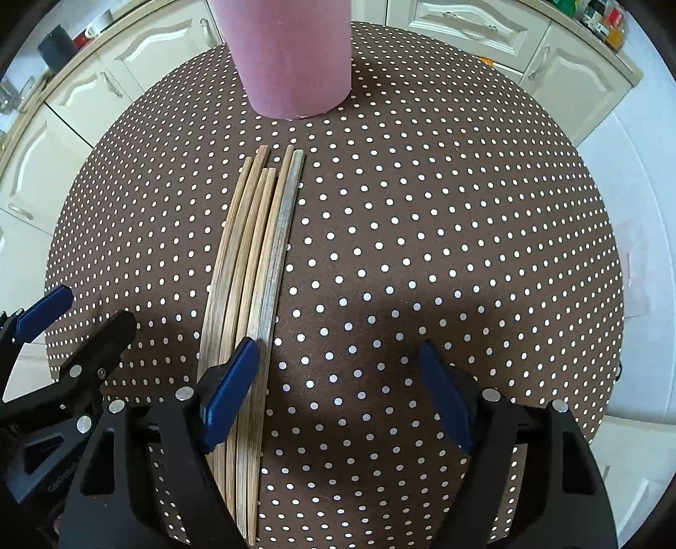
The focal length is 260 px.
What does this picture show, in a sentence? A black gripper with blue tips is held over a polka-dot table where some thin wooden sticks lie near a pink container.
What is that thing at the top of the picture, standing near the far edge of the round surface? It is a pink cup-like container, with its top cut off by the edge of the photo.
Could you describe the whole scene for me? A round table with a brown, white-dotted covering holds a bundle of thin wooden sticks and a pink container. Black gripper parts with dark blue tips reach in from the bottom and left. Cream-coloured cabinets with a countertop stand in the background, as in a kitchen.
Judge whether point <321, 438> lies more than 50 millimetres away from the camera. yes
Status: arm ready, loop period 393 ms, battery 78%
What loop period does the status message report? 393 ms
